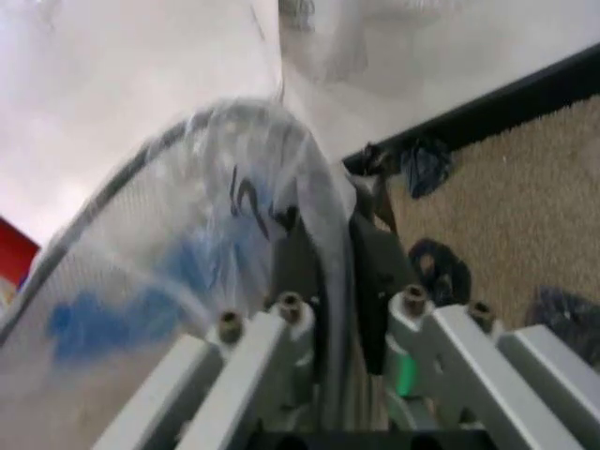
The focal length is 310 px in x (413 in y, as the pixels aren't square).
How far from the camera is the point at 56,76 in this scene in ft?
1.482

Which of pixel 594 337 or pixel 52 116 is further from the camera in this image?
pixel 52 116

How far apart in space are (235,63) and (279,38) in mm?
140

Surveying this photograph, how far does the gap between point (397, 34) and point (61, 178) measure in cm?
62.9

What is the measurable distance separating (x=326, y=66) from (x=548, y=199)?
27.7 centimetres

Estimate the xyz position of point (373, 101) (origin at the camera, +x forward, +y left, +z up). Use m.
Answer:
(0.402, -0.103, 0.125)

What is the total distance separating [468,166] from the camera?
40.4 cm

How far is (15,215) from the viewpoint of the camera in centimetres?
69.4

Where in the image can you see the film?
(282, 206)

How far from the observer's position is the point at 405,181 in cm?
43.6

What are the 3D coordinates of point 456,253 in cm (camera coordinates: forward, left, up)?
(35.8, -19.1, -2.4)

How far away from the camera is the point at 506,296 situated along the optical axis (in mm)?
314

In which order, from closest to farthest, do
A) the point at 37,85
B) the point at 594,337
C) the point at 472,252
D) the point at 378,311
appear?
the point at 378,311 < the point at 594,337 < the point at 472,252 < the point at 37,85

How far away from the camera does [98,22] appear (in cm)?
39.6

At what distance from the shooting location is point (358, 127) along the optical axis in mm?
431

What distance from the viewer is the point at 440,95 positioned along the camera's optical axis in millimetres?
391

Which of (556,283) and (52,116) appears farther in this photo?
(52,116)

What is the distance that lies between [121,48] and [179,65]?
8.1 centimetres
